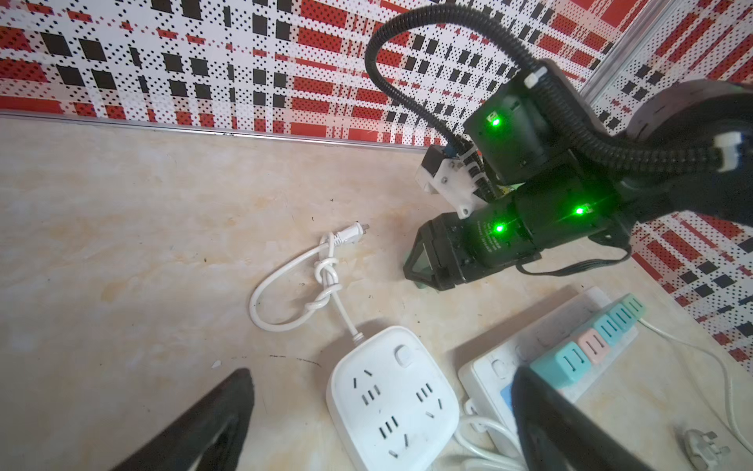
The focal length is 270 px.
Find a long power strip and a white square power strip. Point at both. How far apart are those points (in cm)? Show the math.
Long power strip: at (487, 373), depth: about 26.6 cm
White square power strip: at (390, 396), depth: about 22.2 cm
Difference in the image plane: about 9.9 cm
Depth difference = 26.6 - 22.2 = 4.4 cm
Total distance = sqrt(difference in the image plane^2 + depth difference^2) = sqrt(9.9^2 + 4.4^2) = 10.8 cm
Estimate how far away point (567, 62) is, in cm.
61.0
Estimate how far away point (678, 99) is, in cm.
16.1
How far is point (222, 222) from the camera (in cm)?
30.7
